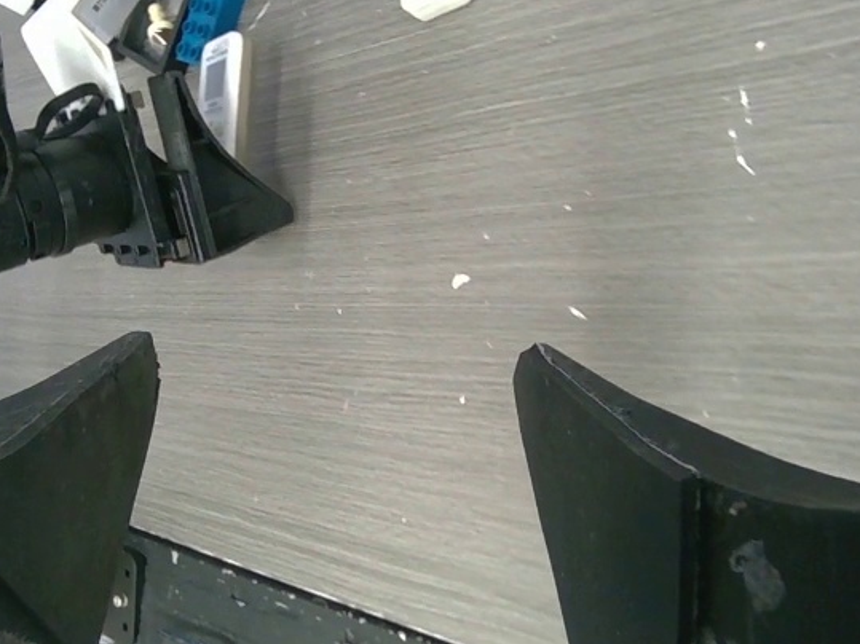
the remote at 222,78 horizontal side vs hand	Left
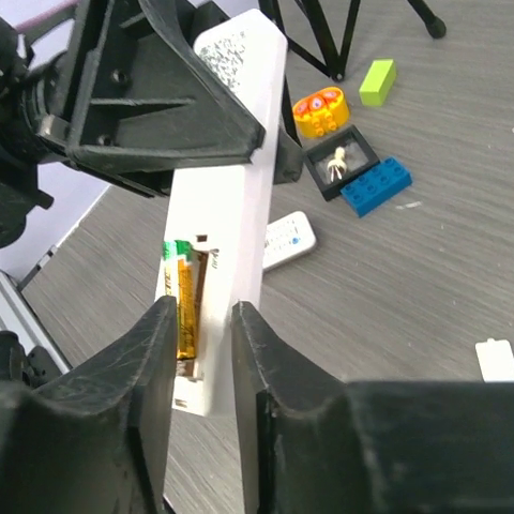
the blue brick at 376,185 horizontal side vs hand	Right
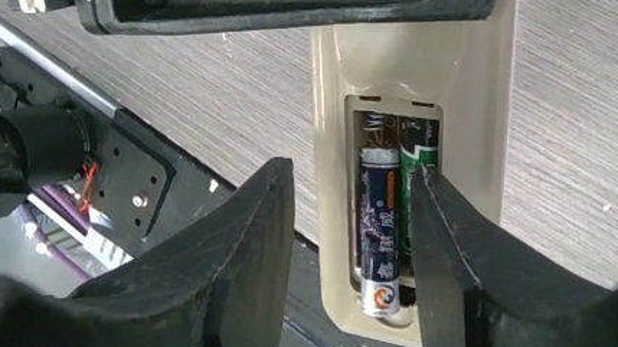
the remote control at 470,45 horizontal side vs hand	Right
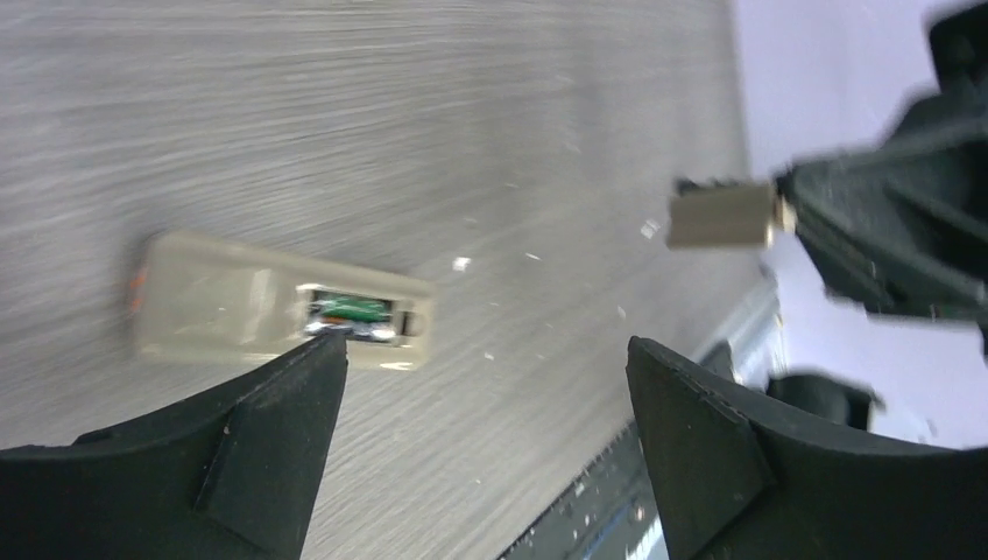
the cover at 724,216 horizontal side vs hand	Right
